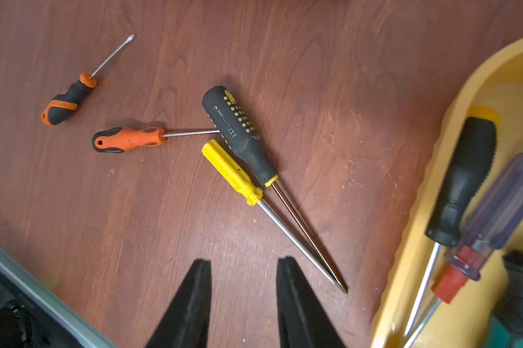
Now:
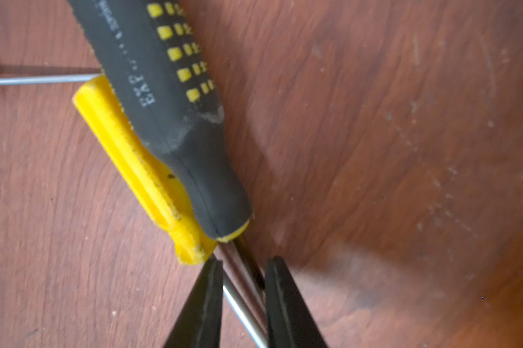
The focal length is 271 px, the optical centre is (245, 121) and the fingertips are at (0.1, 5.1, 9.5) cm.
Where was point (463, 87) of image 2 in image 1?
[348, 128]
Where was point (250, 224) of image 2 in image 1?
[278, 178]
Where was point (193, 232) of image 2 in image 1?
[251, 188]
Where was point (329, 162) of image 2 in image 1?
[304, 161]
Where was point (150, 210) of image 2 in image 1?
[232, 183]
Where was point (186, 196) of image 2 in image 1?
[247, 172]
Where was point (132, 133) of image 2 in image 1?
[227, 150]
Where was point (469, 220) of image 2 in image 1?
[362, 182]
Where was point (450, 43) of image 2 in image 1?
[341, 113]
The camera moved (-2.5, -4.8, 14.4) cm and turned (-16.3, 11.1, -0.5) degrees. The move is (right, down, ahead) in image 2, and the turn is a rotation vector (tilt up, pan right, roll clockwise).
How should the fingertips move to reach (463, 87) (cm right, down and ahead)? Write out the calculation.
In image 1: (348, 128)
Lens distortion: small
Without the rotation = (348, 128) rotated by (16.3, -11.1, 0.5) degrees = (294, 51)
Disparity in x = 294 − 463 = -169 px
Pixels from centre = 294 − 245 = 49 px
Depth = (focal length × move right − pixels from centre × move ahead) / disparity = (271 × (-2.5) − 49 × 14.4) / (-169) = (-677.5 − 705.6) / (-169) = -1383.1 / (-169) = 8.2 cm
Right of the camera = (x − centre x) × depth / focal length = (463 − 245) × 8.2 / 271 = 6.6 cm
Down from the camera = (y − centre y) × depth / focal length = (87 − 121) × 8.2 / 271 = -1.0 cm
Offset = (right, down, depth) − fingertips = (6.6, -1.0, 8.2) − (0.1, 5.1, 9.5) = (6.5, -6.1, -1.3) cm
Between the fingers? no
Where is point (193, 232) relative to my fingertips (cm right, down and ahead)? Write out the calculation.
In image 1: (251, 188)
Lens distortion: small
Without the rotation = (251, 188) rotated by (16.3, -11.1, 0.5) degrees = (198, 110)
Disparity in y = 110 − 232 = -122 px
Pixels from centre = 110 − 121 = -11 px
Depth = (focal length × move down − pixels from centre × move ahead) / disparity = (271 × (-4.8) − (-11) × 14.4) / (-122) = (-1300.8 − (-158.4)) / (-122) = -1142.4 / (-122) = 9.4 cm
Right of the camera ≈ -1.8 cm
Down from the camera ≈ 3.6 cm
Offset = (right, down, depth) − fingertips = (-1.8, 3.6, 9.4) − (0.1, 5.1, 9.5) = (-1.9, -1.5, -0.1) cm
Between the fingers? maybe
